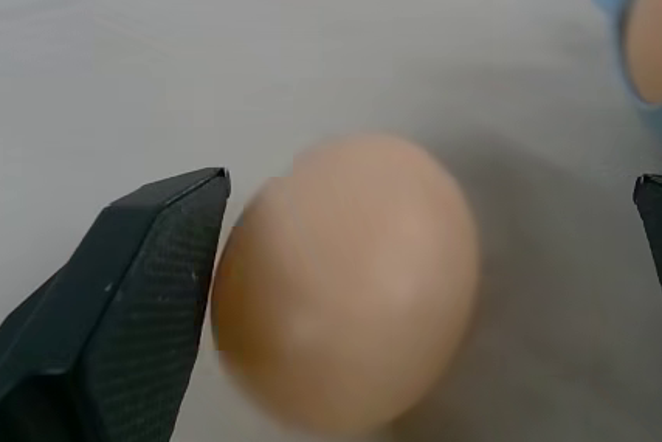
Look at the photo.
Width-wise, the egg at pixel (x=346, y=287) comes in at 44 mm.
